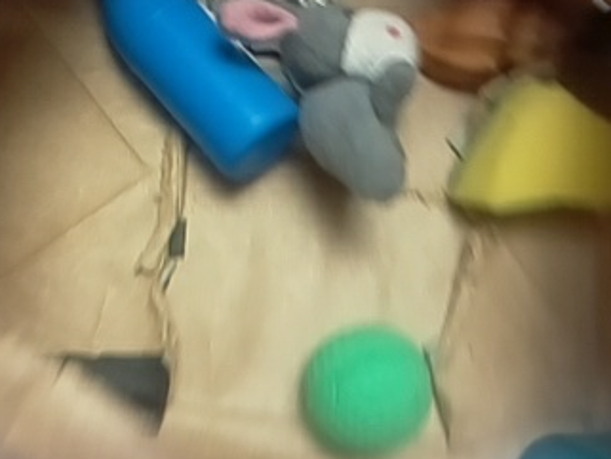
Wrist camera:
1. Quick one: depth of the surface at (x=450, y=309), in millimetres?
237 mm
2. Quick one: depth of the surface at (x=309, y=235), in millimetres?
236 mm
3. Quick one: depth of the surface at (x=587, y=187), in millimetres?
226 mm
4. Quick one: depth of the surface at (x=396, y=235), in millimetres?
241 mm
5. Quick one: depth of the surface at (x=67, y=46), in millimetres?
235 mm
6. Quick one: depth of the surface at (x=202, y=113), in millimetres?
212 mm
